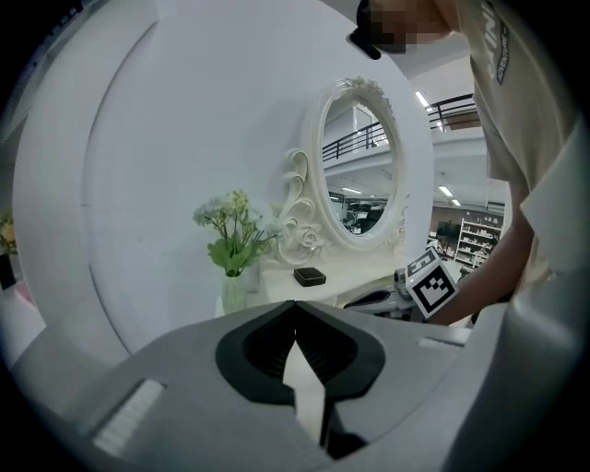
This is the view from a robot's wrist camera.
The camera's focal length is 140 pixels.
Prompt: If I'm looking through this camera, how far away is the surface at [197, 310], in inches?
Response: Maybe 14.4 in.

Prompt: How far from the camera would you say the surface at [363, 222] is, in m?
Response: 0.552 m from the camera.

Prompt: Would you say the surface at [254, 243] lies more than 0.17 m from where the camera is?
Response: yes

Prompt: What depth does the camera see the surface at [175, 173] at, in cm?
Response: Looks like 28.4 cm.

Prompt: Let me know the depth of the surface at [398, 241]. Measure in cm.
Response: Roughly 62.3 cm from the viewpoint.

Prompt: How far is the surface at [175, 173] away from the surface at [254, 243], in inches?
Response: Roughly 11.7 in.

